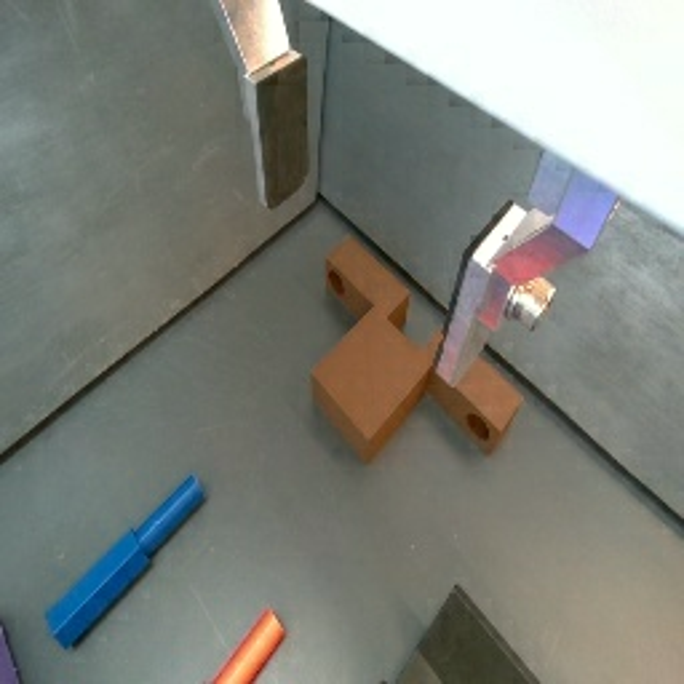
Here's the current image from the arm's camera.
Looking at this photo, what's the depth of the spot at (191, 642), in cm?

Around 25.5 centimetres

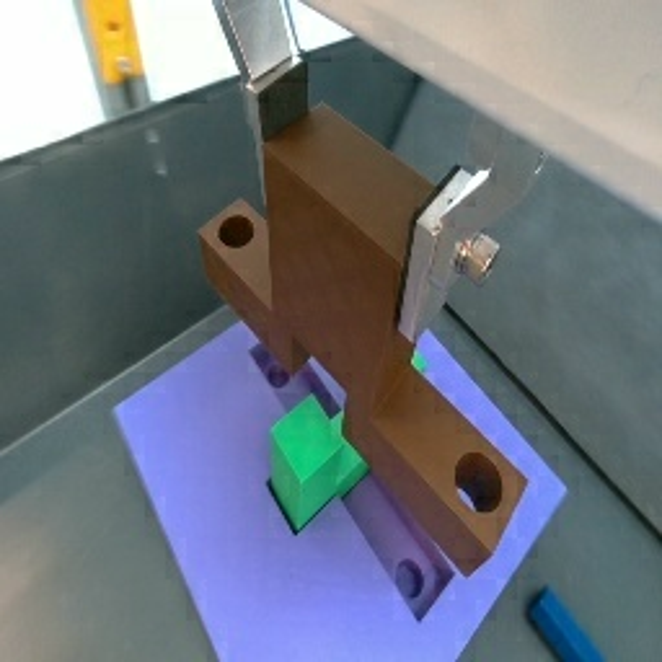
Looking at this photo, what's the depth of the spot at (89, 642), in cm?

Around 25.9 centimetres

